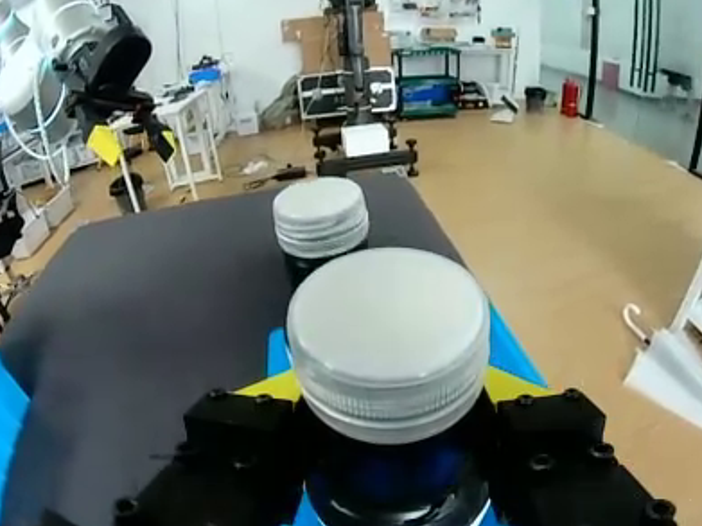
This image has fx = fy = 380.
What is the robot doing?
It seems to be gripping a white-lidded bottle to pick it up or put it down.
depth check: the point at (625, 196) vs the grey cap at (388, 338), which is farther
The point at (625, 196).
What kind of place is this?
A workshop or robotics lab
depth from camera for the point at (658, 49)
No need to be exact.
2.1 m.
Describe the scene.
A gripper with black and yellow parts holds a dark bottle with a white lid, and another white-lidded container sits just beyond it over a dark grey surface. Behind them is a room with a tan floor, white walls, shelves and assorted equipment. A red fire extinguisher stands near the glass on the right, and a white umbrella is at the right edge.
